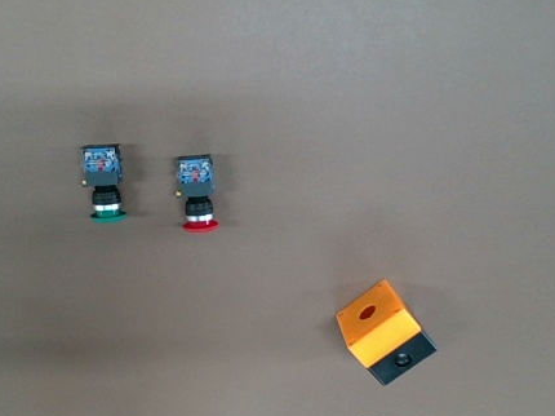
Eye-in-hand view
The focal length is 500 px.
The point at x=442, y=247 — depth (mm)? About 573 millimetres.
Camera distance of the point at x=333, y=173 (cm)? The depth is 54.1 centimetres.
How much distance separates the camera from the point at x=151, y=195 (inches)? Depth: 21.0 inches.
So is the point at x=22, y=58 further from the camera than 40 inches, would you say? No.
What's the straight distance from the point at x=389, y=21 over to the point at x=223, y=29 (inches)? That's roughly 6.3 inches.
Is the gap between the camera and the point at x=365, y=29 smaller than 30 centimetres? No.
